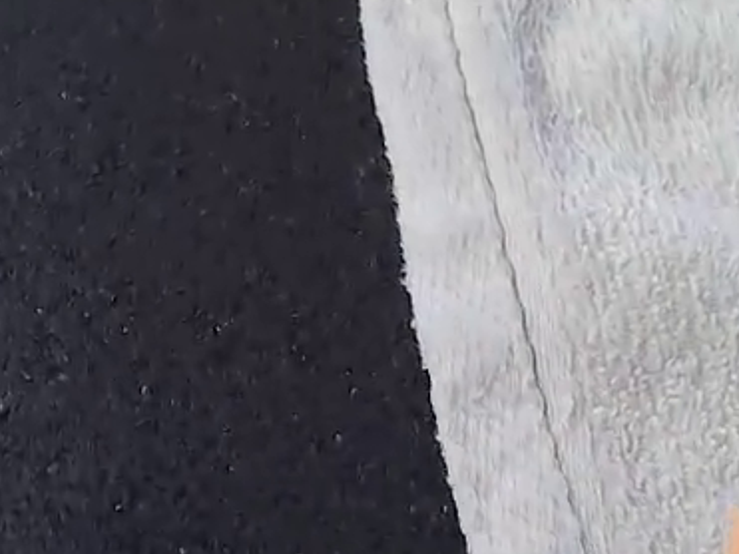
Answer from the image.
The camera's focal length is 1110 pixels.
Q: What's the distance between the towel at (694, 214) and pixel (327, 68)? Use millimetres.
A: 57 mm
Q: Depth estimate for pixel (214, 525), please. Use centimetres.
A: 13.1 cm
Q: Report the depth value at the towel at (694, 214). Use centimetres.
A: 15.1 cm
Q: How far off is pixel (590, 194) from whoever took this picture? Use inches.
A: 5.9 in
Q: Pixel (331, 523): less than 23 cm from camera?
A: yes
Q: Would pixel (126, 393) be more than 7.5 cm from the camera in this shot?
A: yes
